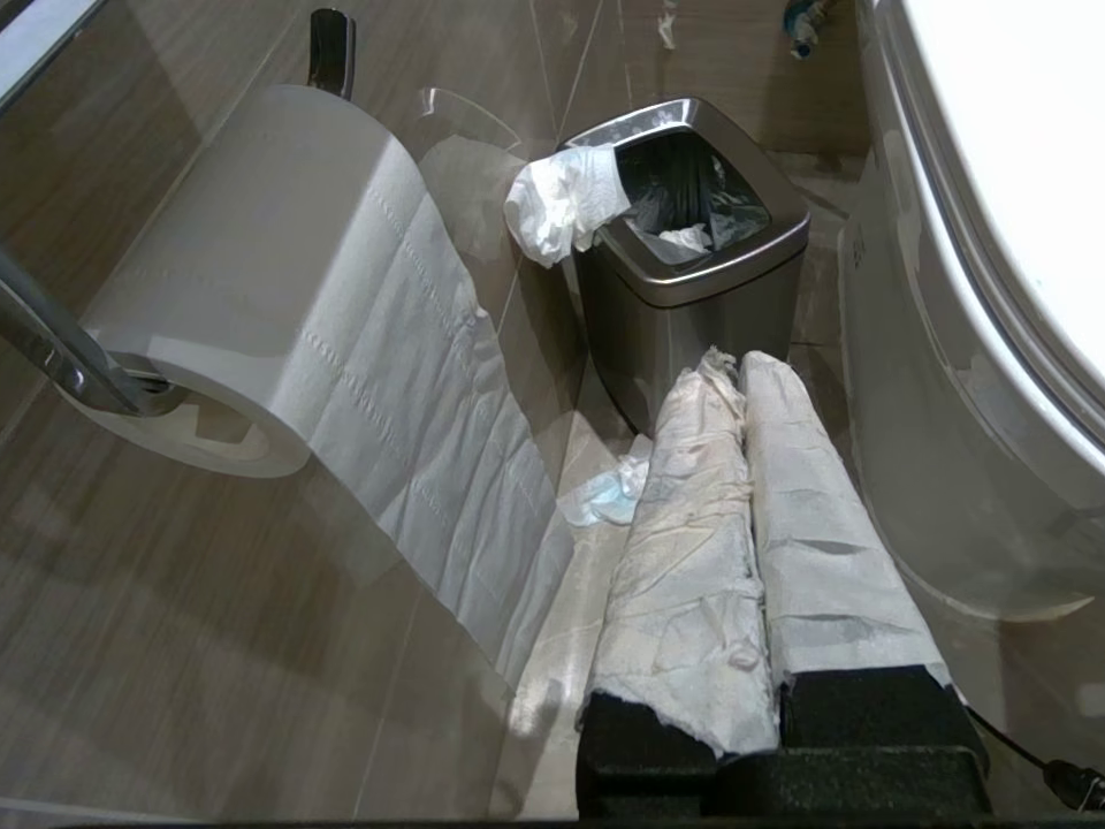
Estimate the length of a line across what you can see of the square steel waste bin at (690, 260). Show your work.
Physical size ≈ 22.0 cm
Edge pixels: (578, 284), (807, 236)
Size in pixels = √((807 - 578)² + (284 - 236)²) = 234 px
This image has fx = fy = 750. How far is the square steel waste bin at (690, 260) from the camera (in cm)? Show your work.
Depth = focal length × physical size / size in pixels = 750 × 22.0 / 234 = 70.5 cm
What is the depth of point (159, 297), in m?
0.170
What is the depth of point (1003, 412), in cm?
42.0
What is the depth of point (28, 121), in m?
0.199
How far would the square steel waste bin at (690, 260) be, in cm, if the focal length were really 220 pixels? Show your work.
Depth = focal length × physical size / size in pixels = 220 × 22.0 / 234 = 20.7 cm
